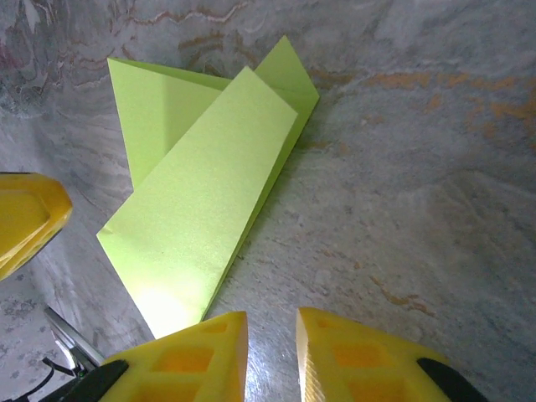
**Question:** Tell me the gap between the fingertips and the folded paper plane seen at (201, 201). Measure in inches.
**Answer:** 1.6

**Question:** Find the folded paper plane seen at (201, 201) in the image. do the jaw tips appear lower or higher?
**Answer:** lower

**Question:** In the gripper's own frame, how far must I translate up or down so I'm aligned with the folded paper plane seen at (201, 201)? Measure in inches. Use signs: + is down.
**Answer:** -1.3

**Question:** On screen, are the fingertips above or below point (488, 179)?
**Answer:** below

